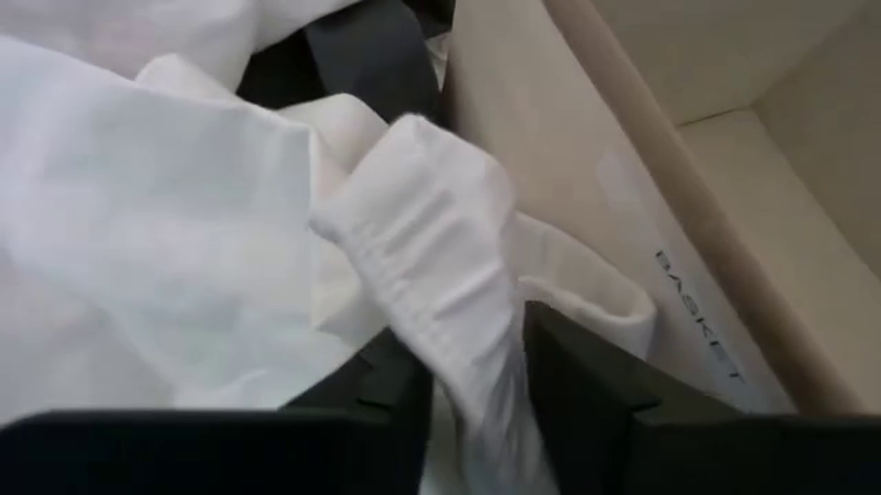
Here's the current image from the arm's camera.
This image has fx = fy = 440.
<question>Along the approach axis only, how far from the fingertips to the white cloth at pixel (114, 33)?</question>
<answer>~6cm</answer>
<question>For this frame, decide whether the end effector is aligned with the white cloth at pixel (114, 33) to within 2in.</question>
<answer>No</answer>
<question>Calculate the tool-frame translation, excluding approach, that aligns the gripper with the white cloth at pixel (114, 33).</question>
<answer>12cm left, then 7cm up</answer>
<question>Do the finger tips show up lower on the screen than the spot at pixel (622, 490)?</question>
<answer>No</answer>
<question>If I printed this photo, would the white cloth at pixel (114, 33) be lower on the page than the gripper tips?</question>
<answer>No</answer>
